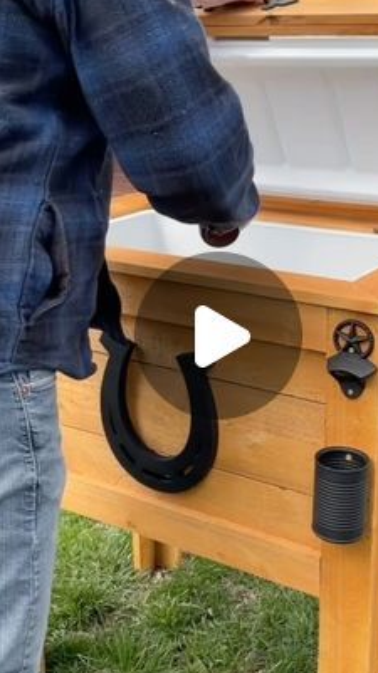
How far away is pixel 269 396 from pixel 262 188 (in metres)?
0.64

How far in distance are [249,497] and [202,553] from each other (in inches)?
5.8

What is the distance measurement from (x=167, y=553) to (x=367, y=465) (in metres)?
1.18

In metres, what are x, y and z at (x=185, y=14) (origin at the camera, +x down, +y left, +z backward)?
(-0.33, 0.00, -1.01)

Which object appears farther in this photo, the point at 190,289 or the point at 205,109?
the point at 190,289

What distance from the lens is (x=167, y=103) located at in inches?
39.4

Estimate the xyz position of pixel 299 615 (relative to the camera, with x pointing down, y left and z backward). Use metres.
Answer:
(0.62, -0.25, -2.21)

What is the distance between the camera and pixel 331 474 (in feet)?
4.44

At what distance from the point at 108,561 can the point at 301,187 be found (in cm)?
110

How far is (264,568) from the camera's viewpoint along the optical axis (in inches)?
61.7

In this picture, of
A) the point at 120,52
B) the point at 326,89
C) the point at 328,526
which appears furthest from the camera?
the point at 326,89

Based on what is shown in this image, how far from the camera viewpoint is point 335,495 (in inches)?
53.4

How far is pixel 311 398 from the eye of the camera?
1.45 meters

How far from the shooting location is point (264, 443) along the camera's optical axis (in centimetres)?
152

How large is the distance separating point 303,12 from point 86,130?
622 mm

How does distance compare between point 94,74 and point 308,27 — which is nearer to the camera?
point 94,74

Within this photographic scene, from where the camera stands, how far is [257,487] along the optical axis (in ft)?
5.10

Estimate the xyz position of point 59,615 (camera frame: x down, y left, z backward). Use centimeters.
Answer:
(63, 29, -225)

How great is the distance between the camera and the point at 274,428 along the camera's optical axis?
59.2 inches

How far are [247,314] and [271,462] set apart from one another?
0.78ft

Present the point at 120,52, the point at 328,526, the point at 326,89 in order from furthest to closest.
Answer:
the point at 326,89
the point at 328,526
the point at 120,52

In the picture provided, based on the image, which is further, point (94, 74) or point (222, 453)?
point (222, 453)

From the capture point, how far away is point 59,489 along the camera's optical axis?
3.89 ft
